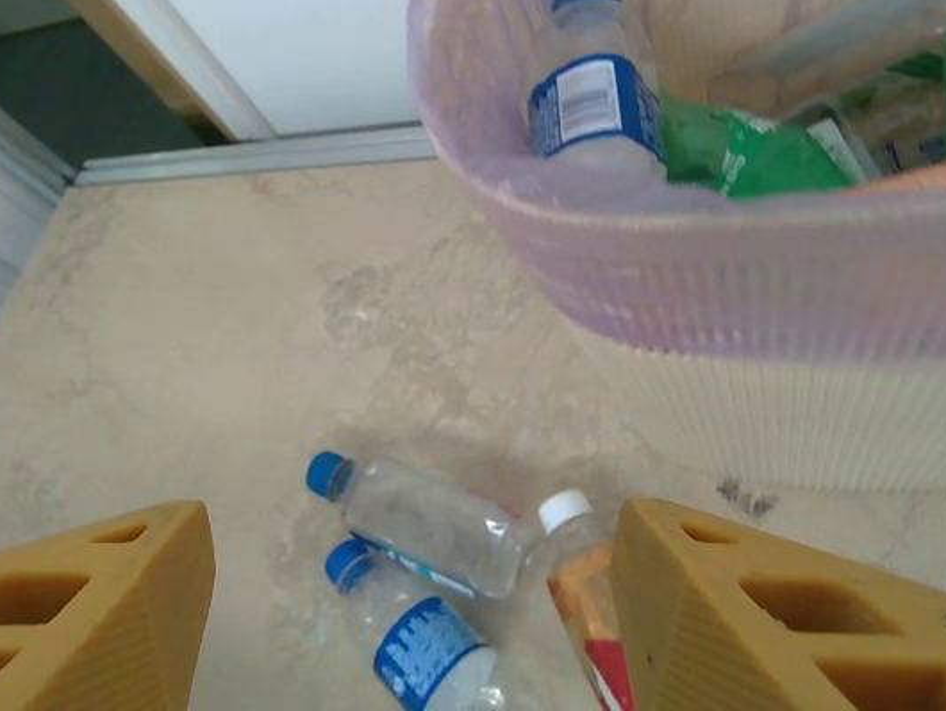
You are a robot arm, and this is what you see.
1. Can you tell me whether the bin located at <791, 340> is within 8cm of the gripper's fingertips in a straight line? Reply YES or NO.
NO.
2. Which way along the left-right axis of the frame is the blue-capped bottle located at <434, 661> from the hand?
Right.
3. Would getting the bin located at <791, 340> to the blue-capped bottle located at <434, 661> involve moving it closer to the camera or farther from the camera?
Farther.
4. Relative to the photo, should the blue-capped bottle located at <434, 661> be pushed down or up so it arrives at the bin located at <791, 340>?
Up.
